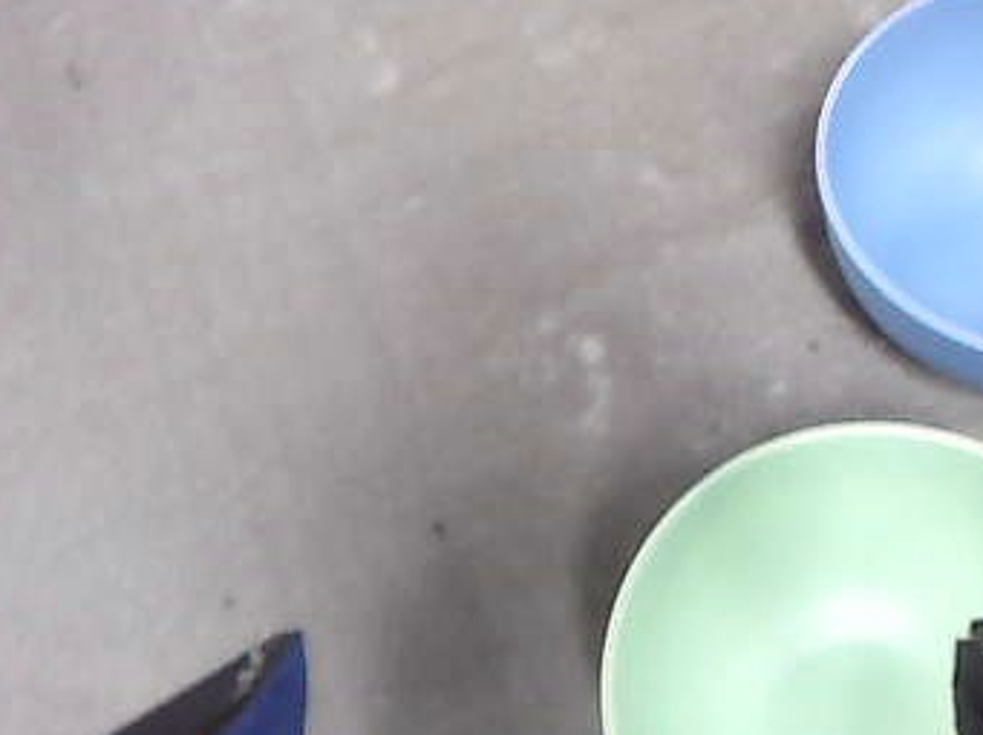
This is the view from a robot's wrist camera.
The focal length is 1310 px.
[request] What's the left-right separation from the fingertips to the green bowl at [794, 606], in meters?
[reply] right 0.051 meters
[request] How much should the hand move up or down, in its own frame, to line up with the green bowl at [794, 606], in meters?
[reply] down 0.132 meters
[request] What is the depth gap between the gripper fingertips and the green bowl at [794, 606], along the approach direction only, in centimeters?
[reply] 24.9 centimeters
